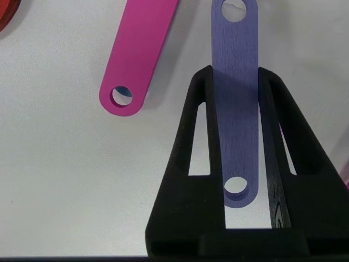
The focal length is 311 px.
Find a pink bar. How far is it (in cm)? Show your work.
Pixel: (152, 14)
Edge pixels: (126, 4), (172, 20)
Size in pixels = sqrt((172 - 126)**2 + (20 - 4)**2) = 49 px
Real size ~ 2.0 cm
Distance = focal length * real size / size in pixels = 311 * 2.0 / 49 = 12.7 cm
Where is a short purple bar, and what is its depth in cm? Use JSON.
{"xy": [234, 38], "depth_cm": 12.0}
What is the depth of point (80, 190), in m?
0.16
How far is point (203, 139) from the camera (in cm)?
15.3
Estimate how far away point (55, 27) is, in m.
0.14
